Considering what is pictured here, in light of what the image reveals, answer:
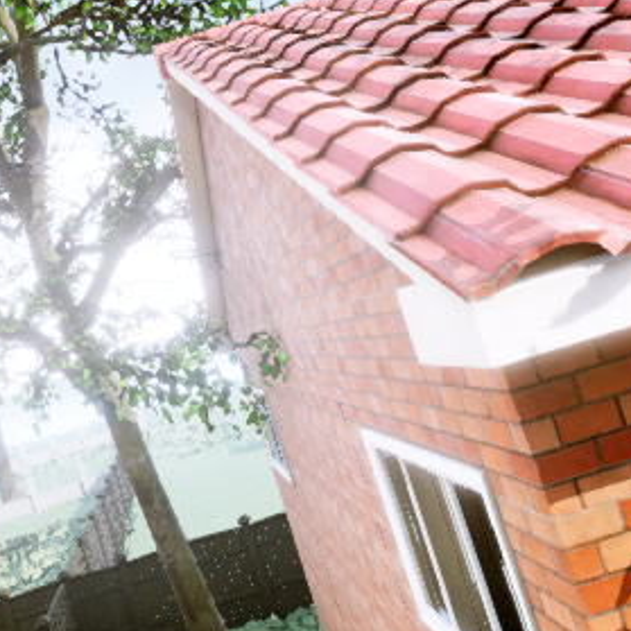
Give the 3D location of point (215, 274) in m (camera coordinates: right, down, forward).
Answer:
(-1.62, -0.65, 11.34)

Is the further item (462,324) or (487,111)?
(487,111)

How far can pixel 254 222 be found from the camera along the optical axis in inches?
280

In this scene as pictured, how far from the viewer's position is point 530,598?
349cm

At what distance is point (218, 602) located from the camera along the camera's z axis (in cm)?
1706

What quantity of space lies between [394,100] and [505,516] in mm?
2164

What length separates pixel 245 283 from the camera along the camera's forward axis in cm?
901

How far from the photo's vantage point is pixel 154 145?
15059mm

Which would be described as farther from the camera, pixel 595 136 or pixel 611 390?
pixel 611 390

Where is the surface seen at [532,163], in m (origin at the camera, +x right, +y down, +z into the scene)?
(0.79, -0.59, 3.01)

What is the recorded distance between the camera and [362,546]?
6.90m

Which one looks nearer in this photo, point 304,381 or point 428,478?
point 428,478

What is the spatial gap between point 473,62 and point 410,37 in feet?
2.82

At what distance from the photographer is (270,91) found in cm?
450

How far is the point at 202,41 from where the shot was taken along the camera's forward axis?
6909mm

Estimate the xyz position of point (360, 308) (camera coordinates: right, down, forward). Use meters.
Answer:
(0.23, -0.05, 4.57)

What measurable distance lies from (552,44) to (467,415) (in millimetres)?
2304

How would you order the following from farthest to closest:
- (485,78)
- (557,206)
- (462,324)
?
(485,78) > (557,206) > (462,324)

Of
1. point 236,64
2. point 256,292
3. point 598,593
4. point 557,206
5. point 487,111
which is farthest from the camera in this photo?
point 256,292

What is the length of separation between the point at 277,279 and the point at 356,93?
2.71 meters

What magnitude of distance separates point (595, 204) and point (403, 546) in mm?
3372

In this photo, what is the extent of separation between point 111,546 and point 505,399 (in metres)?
24.7

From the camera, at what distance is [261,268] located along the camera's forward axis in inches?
297
